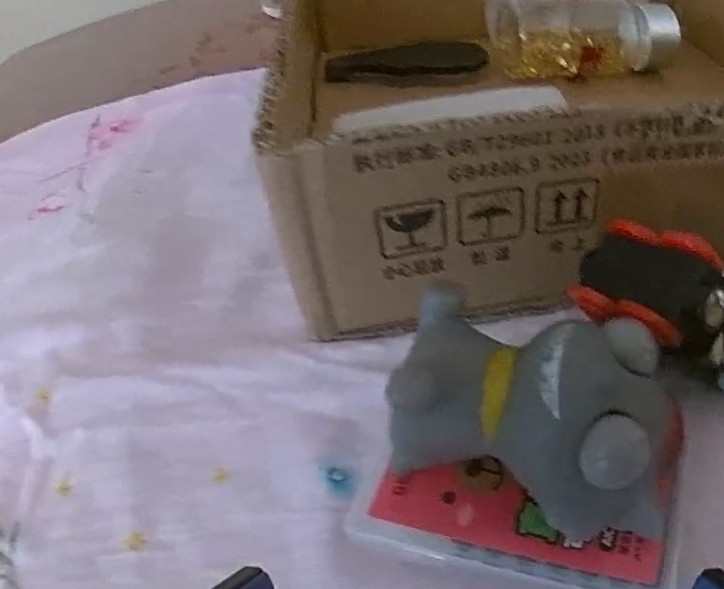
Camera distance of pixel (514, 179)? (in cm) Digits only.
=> 18.4
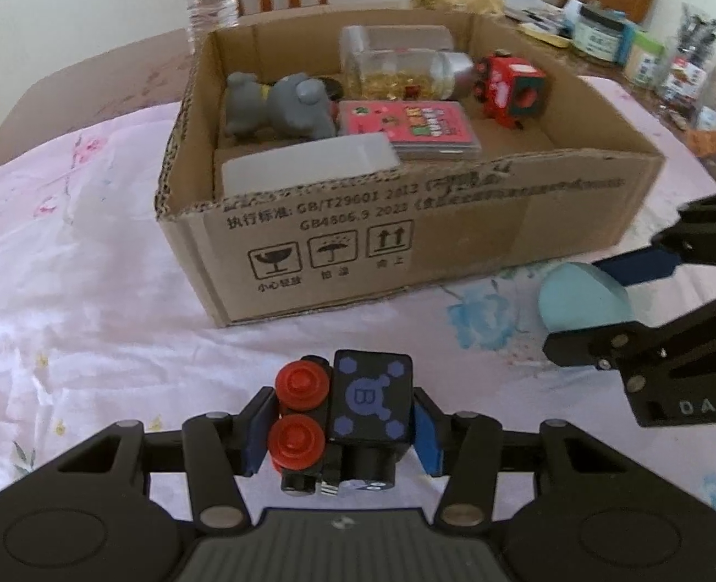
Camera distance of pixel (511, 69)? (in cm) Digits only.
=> 23.1
